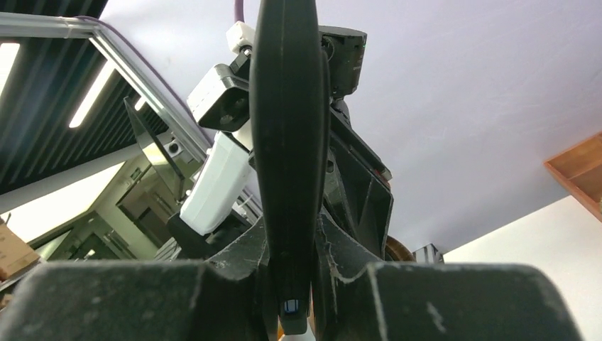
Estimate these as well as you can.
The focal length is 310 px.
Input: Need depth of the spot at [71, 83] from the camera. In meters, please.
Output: 2.734 m.
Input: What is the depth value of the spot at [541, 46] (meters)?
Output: 0.513 m.
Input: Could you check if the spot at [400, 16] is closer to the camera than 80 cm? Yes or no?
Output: Yes.
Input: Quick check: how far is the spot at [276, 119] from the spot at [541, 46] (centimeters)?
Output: 64.3 cm.
